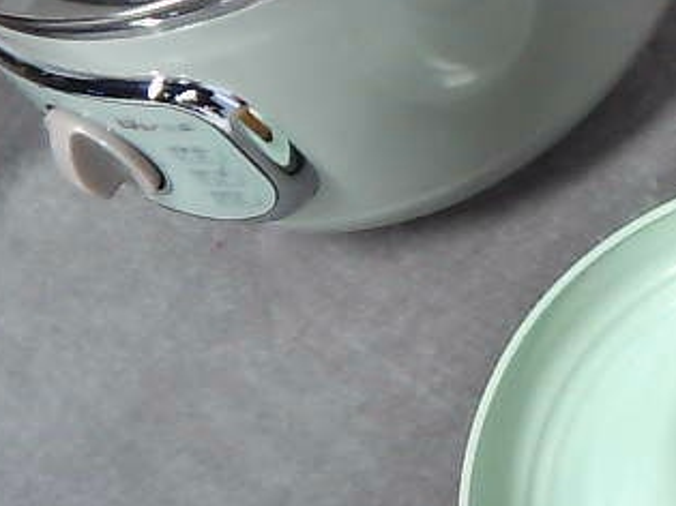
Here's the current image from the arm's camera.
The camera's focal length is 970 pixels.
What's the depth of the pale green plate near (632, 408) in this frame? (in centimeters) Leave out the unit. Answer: 28.6
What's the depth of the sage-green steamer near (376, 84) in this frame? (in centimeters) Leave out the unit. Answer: 26.9
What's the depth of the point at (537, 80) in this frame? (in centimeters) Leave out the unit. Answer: 28.8
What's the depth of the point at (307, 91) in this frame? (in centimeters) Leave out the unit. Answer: 26.8
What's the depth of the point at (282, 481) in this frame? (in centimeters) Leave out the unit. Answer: 33.6
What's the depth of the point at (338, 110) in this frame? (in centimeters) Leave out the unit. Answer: 27.5
